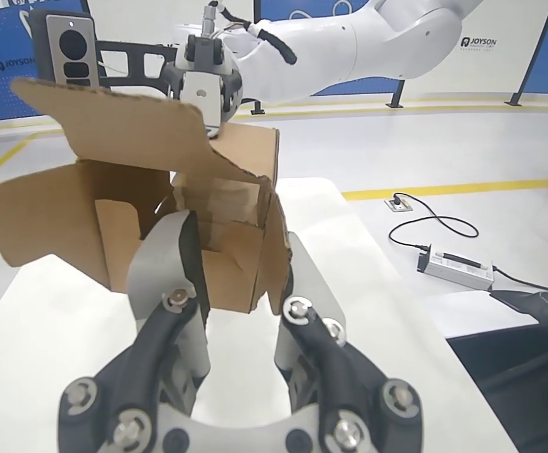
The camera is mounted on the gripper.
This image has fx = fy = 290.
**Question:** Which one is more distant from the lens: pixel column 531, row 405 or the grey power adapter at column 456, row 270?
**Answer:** the grey power adapter at column 456, row 270

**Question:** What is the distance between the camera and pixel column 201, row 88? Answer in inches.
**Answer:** 6.0 in

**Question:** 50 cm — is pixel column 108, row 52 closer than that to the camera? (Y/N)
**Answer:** Y

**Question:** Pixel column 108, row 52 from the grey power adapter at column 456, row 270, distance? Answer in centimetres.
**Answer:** 138.3 cm

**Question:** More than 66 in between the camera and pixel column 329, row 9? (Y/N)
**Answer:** Y

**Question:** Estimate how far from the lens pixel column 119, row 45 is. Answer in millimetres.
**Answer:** 219 mm

